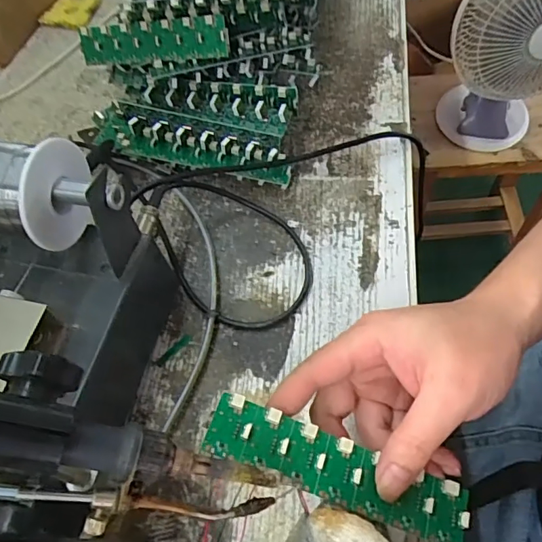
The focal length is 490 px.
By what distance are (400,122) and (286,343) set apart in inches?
8.99

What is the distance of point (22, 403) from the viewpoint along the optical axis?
0.19 m

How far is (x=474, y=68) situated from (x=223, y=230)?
1.476 feet

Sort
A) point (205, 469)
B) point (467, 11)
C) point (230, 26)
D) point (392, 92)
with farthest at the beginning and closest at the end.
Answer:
1. point (467, 11)
2. point (392, 92)
3. point (230, 26)
4. point (205, 469)

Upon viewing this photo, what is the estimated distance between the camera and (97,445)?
0.20 m

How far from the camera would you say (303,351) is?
344 mm

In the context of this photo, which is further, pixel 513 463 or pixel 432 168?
pixel 432 168

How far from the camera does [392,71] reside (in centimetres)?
46.5

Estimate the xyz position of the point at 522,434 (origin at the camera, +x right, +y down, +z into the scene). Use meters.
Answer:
(0.197, 0.128, 0.375)

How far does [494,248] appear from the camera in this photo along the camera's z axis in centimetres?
112.1

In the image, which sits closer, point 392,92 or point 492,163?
point 392,92

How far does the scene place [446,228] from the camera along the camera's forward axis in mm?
1065

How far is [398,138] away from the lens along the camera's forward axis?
1.361ft

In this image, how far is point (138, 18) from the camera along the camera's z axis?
405 mm

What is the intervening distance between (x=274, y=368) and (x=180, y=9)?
0.29 meters

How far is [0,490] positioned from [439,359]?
19.6 centimetres

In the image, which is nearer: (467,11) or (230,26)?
(230,26)

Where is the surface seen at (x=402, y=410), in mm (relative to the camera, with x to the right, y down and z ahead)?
(77, 82, 282)

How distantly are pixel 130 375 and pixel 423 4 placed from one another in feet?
3.85

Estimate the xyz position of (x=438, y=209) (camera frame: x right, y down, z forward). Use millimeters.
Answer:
(375, -139, 1084)

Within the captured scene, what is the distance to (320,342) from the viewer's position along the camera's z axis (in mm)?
346

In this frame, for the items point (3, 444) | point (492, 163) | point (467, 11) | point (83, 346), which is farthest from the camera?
point (492, 163)

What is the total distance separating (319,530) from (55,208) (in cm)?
22.7
